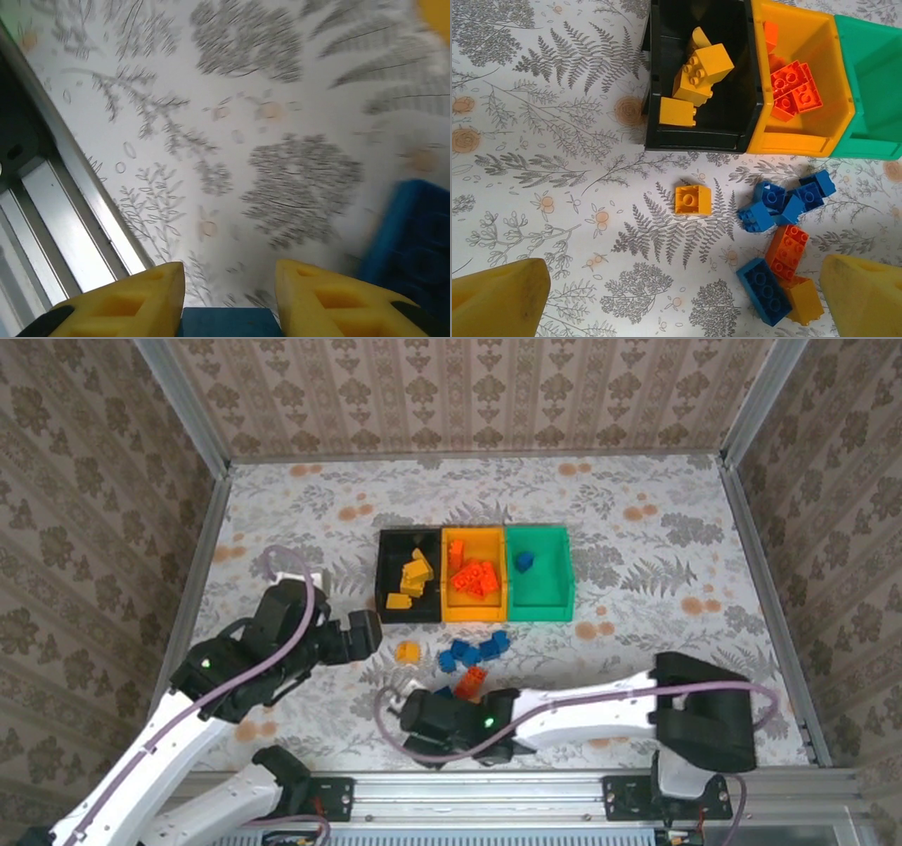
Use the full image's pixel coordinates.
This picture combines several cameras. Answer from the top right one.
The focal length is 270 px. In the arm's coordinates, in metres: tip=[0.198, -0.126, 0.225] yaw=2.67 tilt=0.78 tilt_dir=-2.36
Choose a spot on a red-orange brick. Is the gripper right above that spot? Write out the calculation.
Red-orange brick: at (787, 251)
Going straight down, the gripper lands at: (625, 254)
Offset right in the picture ≈ 0.184 m
Offset up in the picture ≈ 0.000 m
Picture right, in the arm's axes = (cos(yaw), sin(yaw)) = (cos(2.67), sin(2.67)) = (-0.891, 0.454)
Picture up, in the arm's axes = (-sin(yaw), cos(yaw)) = (-0.454, -0.891)
Move = offset right * picture right + offset up * picture up = 0.184 * (-0.891, 0.454) + 0.000 * (-0.454, -0.891) = (-0.164, 0.084) m
Target = tip + move = (0.198, -0.126) + (-0.164, 0.084) = (0.034, -0.042) m
Length of the move = sqrt((-0.164)^2 + 0.084^2) = 0.184 m
Lined up (within 0.02 m)? 0.184 >= 0.02, so no
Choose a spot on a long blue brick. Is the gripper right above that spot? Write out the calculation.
Long blue brick: at (763, 290)
Going straight down, the gripper lands at: (625, 254)
Offset right in the picture ≈ 0.153 m
Offset up in the picture ≈ -0.042 m
Picture right, in the arm's axes = (cos(yaw), sin(yaw)) = (cos(2.67), sin(2.67)) = (-0.891, 0.454)
Picture up, in the arm's axes = (-sin(yaw), cos(yaw)) = (-0.454, -0.891)
Move = offset right * picture right + offset up * picture up = 0.153 * (-0.891, 0.454) + (-0.042) * (-0.454, -0.891) = (-0.117, 0.107) m
Target = tip + move = (0.198, -0.126) + (-0.117, 0.107) = (0.081, -0.019) m
Length of the move = sqrt((-0.117)^2 + 0.107^2) = 0.159 m
Lined up (within 0.02 m)? 0.159 >= 0.02, so no
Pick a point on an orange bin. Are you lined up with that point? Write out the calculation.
Orange bin: at (792, 144)
Going straight down, the gripper lands at: (625, 254)
Offset right in the picture ≈ 0.193 m
Offset up in the picture ≈ 0.125 m
Picture right, in the arm's axes = (cos(yaw), sin(yaw)) = (cos(2.67), sin(2.67)) = (-0.891, 0.454)
Picture up, in the arm's axes = (-sin(yaw), cos(yaw)) = (-0.454, -0.891)
Move = offset right * picture right + offset up * picture up = 0.193 * (-0.891, 0.454) + 0.125 * (-0.454, -0.891) = (-0.229, -0.024) m
Target = tip + move = (0.198, -0.126) + (-0.229, -0.024) = (-0.031, -0.150) m
Length of the move = sqrt((-0.229)^2 + (-0.024)^2) = 0.230 m
Lined up (within 0.02 m)? 0.230 >= 0.02, so no
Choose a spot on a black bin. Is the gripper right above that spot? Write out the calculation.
Black bin: at (694, 140)
Going straight down, the gripper lands at: (625, 254)
Offset right in the picture ≈ 0.067 m
Offset up in the picture ≈ 0.119 m
Picture right, in the arm's axes = (cos(yaw), sin(yaw)) = (cos(2.67), sin(2.67)) = (-0.891, 0.454)
Picture up, in the arm's axes = (-sin(yaw), cos(yaw)) = (-0.454, -0.891)
Move = offset right * picture right + offset up * picture up = 0.067 * (-0.891, 0.454) + 0.119 * (-0.454, -0.891) = (-0.114, -0.076) m
Target = tip + move = (0.198, -0.126) + (-0.114, -0.076) = (0.084, -0.202) m
Length of the move = sqrt((-0.114)^2 + (-0.076)^2) = 0.137 m
Lined up (within 0.02 m)? 0.137 >= 0.02, so no
